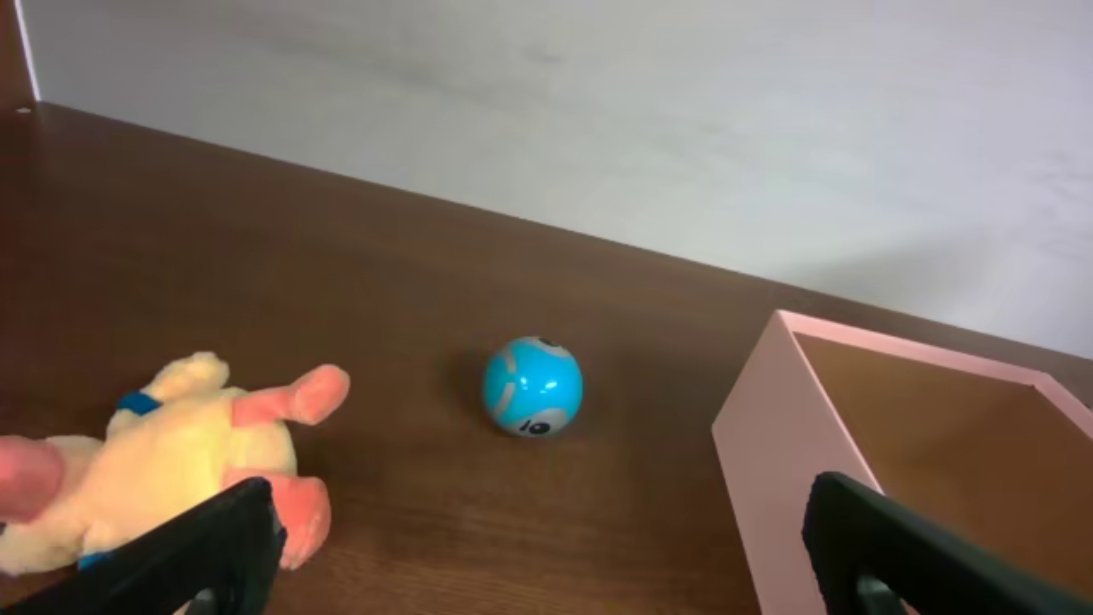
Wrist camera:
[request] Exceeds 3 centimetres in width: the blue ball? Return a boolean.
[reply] true
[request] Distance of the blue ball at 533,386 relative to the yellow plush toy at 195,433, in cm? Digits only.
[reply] 16.1
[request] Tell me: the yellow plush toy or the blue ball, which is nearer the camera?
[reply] yellow plush toy
